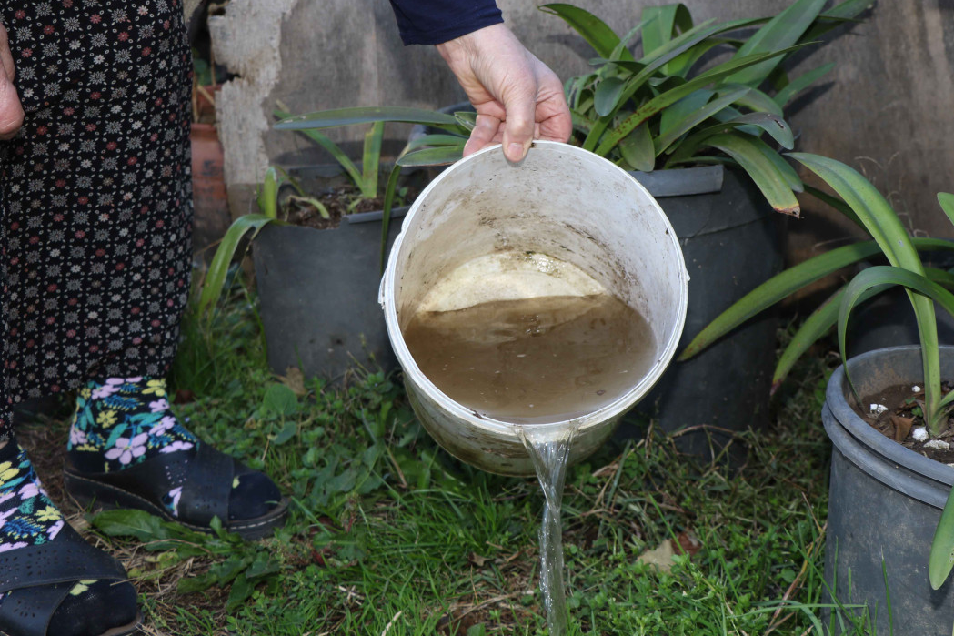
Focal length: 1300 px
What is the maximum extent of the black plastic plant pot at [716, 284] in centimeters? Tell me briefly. 28.7 centimetres or so.
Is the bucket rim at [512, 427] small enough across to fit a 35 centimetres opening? yes
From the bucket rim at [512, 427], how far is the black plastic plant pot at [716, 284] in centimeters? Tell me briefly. About 35.4 centimetres, straight-line.
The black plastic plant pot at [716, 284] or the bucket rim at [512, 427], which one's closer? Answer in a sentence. Pretty sure it's the bucket rim.
